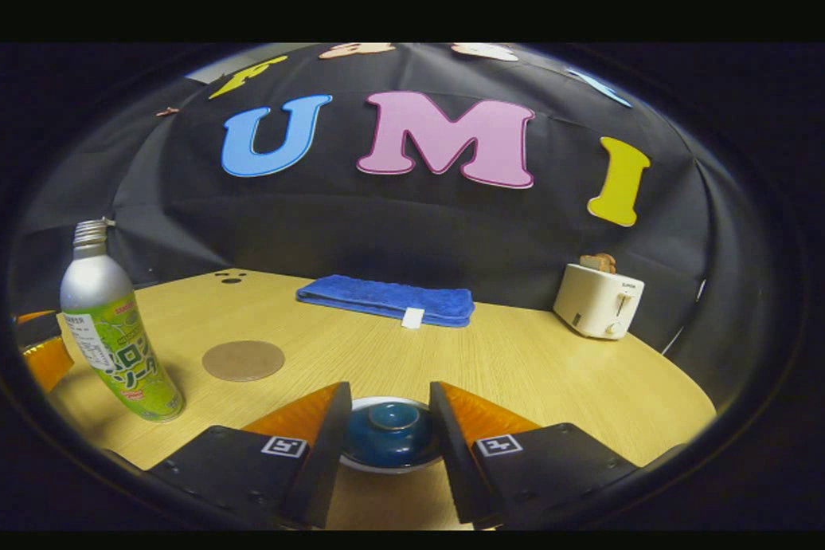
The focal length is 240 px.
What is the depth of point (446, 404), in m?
0.116
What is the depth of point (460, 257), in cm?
49.3
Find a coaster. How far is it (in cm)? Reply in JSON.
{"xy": [240, 359], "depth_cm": 22.4}
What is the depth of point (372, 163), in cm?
40.5
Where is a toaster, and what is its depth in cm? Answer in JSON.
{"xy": [588, 297], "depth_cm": 33.9}
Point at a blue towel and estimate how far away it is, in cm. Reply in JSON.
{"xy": [340, 292], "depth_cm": 45.9}
